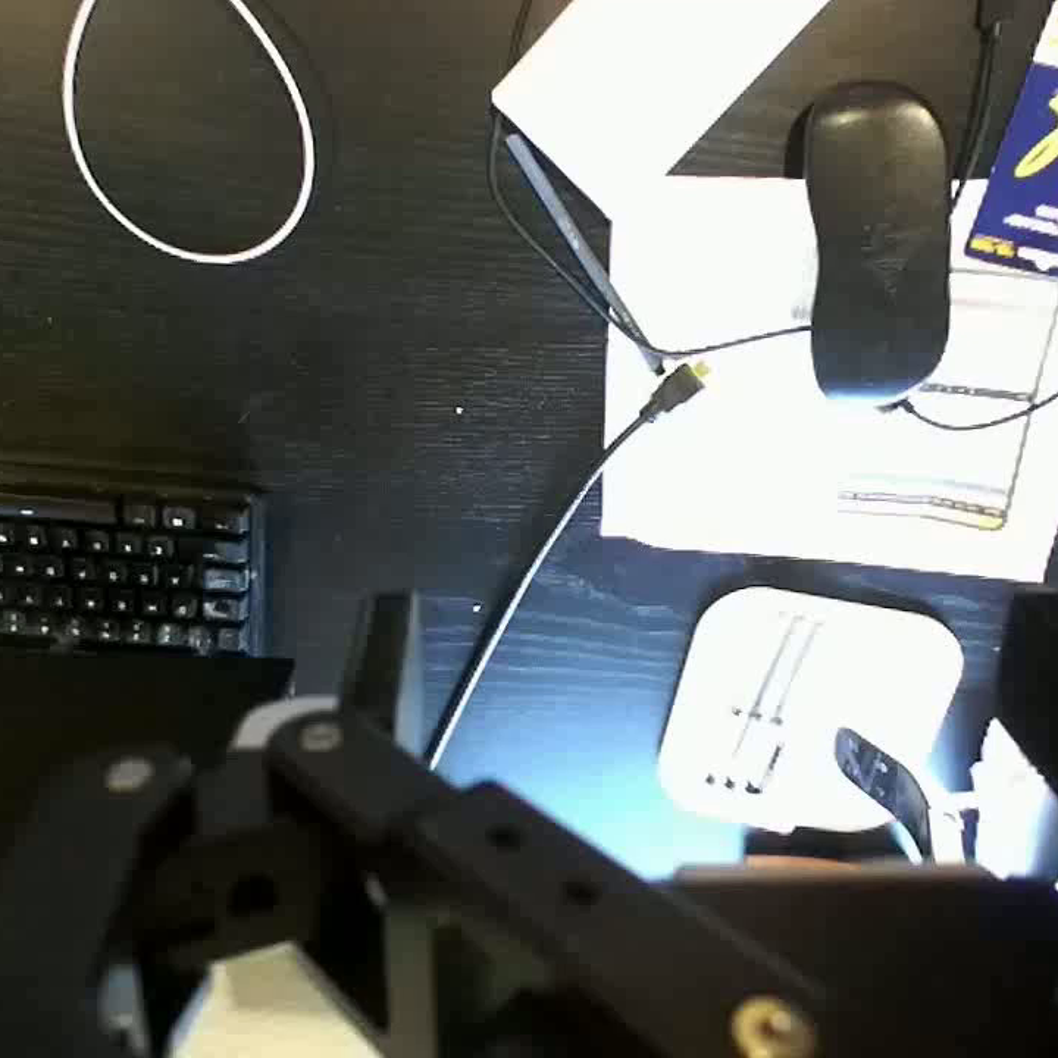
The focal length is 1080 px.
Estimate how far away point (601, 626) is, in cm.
70.6
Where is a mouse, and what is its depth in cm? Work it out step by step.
Position in the image: (877, 174)
Opposite edges: (872, 83), (887, 403)
Size in the image = sqrt((887 - 872)**2 + (403 - 83)**2) = 320 px
Real size ~ 16.2 cm
Distance from the camera = focal length * real size / size in the image = 1080 * 16.2 / 320 = 54.7 cm
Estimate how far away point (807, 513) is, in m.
0.666
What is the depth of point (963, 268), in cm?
60.1
